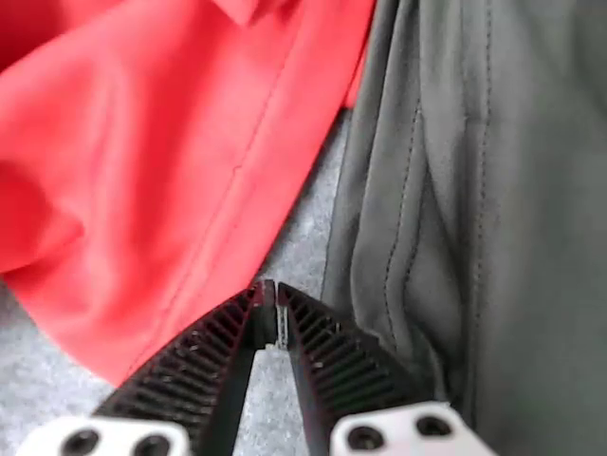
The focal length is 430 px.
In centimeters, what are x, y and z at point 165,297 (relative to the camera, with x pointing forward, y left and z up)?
(12.2, 3.6, -2.1)

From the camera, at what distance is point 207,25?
9.9cm

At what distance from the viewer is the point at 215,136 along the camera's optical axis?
0.362 feet

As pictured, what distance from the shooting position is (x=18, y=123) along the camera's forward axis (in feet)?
0.329

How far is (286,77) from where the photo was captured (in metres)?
0.107

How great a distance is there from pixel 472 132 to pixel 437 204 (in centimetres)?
2.1

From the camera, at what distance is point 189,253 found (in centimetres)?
11.9

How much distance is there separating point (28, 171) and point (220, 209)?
51mm

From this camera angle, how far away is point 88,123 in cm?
10.2

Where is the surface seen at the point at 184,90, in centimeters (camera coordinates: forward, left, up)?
(10.3, 2.6, 3.1)

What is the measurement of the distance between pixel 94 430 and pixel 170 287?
0.052 m

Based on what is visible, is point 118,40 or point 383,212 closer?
point 118,40

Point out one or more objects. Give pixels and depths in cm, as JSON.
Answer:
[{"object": "red shirt", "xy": [142, 142], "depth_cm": 10.2}]

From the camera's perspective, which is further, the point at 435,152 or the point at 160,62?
the point at 435,152

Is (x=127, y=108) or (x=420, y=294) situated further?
(x=420, y=294)

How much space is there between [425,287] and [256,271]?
0.048m

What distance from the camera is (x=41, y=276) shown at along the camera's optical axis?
126 millimetres

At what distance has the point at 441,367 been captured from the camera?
123mm
